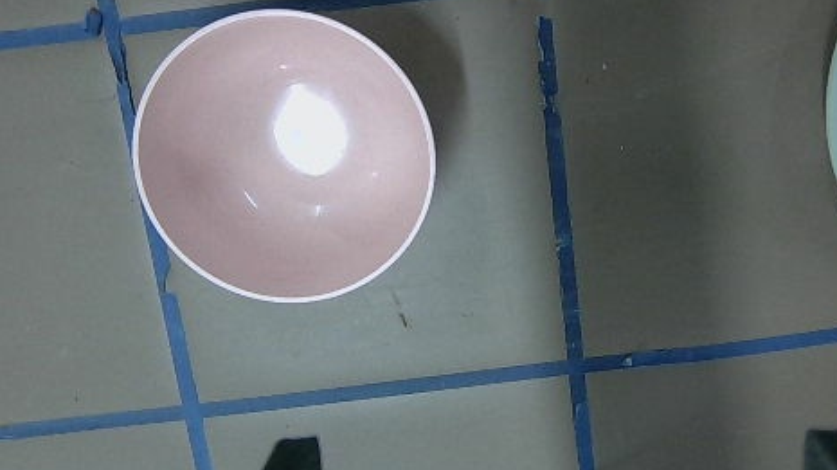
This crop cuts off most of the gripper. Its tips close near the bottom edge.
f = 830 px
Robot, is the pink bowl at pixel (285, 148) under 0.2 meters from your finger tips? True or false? False
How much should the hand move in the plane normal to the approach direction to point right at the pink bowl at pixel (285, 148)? Left: 0.130 meters / up: 0.032 meters
